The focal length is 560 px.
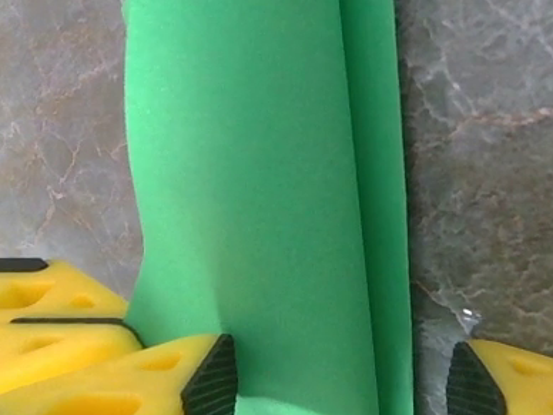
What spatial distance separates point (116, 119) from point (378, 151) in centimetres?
9.2

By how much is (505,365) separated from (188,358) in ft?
0.146

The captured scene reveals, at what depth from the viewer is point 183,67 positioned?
0.080 meters

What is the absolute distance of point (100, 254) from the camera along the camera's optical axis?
18.5 centimetres

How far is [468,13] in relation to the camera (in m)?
0.071

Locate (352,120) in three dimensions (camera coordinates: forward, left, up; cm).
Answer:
(7.8, -1.1, 1.2)

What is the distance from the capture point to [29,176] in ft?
0.690

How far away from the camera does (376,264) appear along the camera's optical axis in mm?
85

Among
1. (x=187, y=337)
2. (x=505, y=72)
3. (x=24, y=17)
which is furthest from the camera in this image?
(x=24, y=17)

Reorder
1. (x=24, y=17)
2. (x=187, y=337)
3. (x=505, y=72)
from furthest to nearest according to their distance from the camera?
(x=24, y=17) → (x=187, y=337) → (x=505, y=72)

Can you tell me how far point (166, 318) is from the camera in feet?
0.326

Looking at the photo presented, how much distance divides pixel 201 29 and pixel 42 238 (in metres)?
0.166

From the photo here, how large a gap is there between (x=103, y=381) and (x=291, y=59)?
49mm

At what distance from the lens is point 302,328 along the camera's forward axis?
8.8cm

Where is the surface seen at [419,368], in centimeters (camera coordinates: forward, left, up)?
(10.0, -2.5, -2.9)

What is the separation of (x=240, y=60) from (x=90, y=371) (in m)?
0.047

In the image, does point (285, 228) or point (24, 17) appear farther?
point (24, 17)

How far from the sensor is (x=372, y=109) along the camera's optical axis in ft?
0.254

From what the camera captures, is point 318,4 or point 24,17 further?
point 24,17

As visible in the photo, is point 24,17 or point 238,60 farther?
point 24,17

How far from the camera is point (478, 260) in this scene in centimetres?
8.3

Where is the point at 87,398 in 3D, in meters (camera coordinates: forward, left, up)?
(0.076, 0.024, -0.024)

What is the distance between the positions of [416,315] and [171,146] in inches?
1.96
